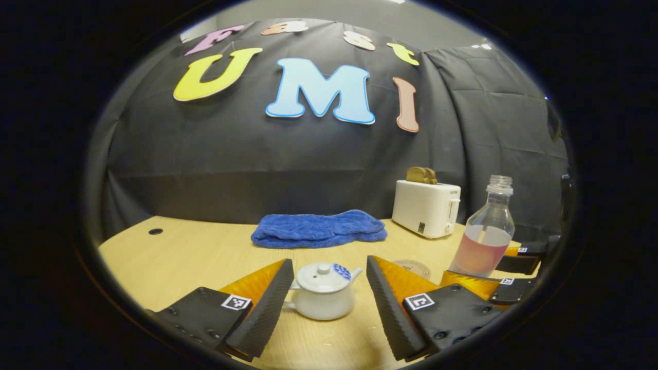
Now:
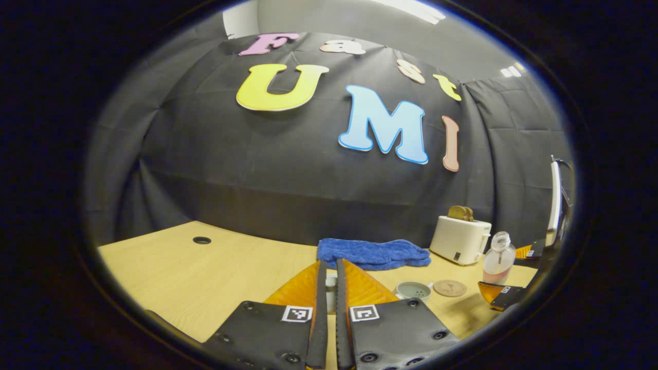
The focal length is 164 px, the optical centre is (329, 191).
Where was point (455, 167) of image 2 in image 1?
[414, 128]
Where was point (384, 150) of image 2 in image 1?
[319, 113]
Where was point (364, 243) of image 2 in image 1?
[308, 217]
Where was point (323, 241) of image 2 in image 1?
[264, 218]
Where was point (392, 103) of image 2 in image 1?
[330, 68]
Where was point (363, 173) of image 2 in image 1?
[296, 142]
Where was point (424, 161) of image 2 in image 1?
[371, 121]
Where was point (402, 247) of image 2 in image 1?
[353, 219]
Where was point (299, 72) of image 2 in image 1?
[232, 57]
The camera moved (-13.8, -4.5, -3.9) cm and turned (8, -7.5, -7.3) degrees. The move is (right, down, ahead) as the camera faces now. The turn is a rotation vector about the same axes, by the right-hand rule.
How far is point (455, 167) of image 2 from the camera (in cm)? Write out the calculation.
Match in image 1: (414, 128)
Lens distortion: too large to triangulate
Depth by eye ≈ 61.9 cm
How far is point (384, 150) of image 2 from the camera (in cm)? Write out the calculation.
Match in image 1: (319, 113)
Lens distortion: too large to triangulate
Depth by eye ≈ 56.5 cm
